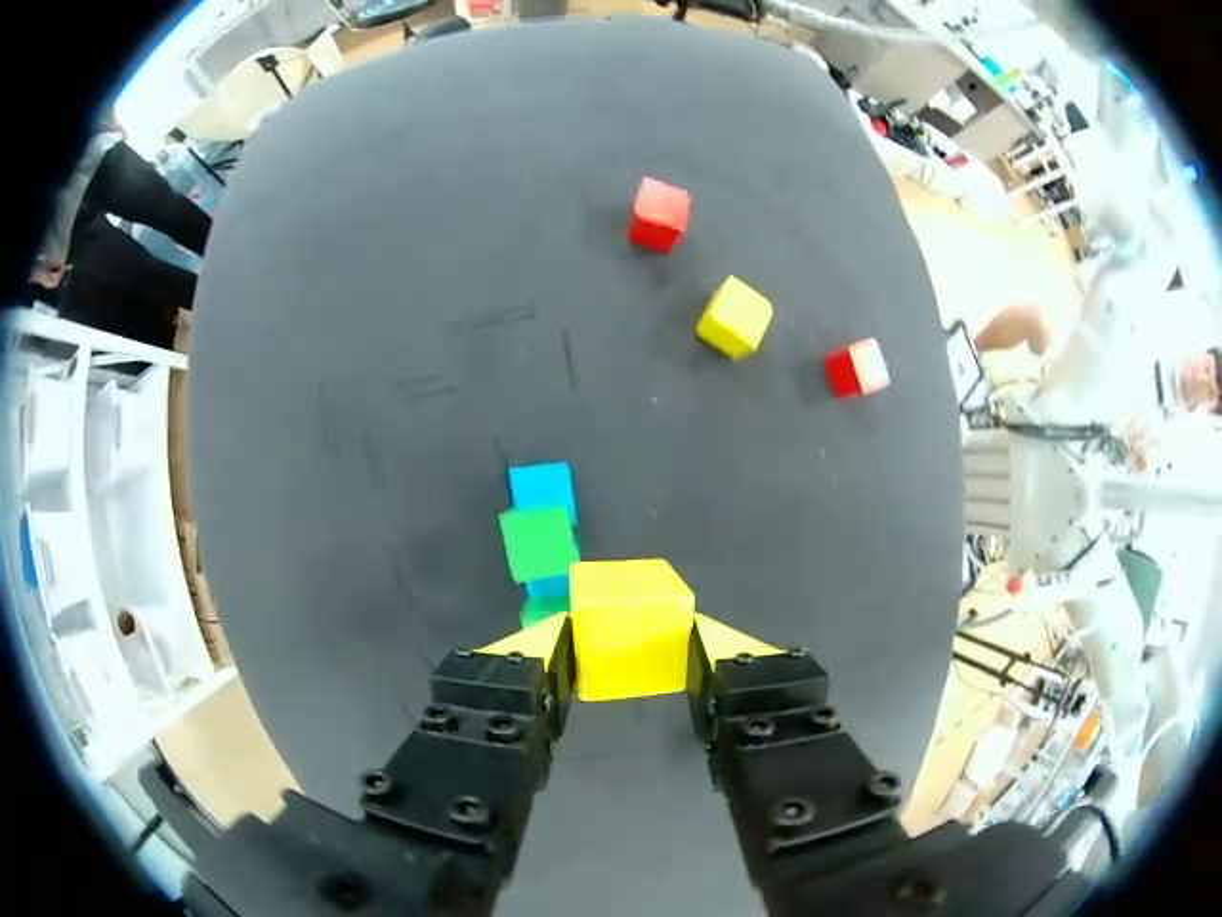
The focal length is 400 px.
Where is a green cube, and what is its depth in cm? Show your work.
Location: (541, 545)
Edges: (533, 511), (546, 577)
Apparent size = sqrt((546 - 533)^2 + (577 - 511)^2) = 67 px
Actual size ≈ 3.0 cm
Depth = focal length * actual size / apparent size = 400 * 3.0 / 67 = 17.9 cm
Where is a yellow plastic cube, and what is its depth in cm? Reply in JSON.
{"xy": [634, 606], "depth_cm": 9.3}
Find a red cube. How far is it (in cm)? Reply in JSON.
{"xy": [663, 205], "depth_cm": 20.4}
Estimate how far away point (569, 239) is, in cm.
22.6
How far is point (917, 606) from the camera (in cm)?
27.4
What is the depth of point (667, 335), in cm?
23.7
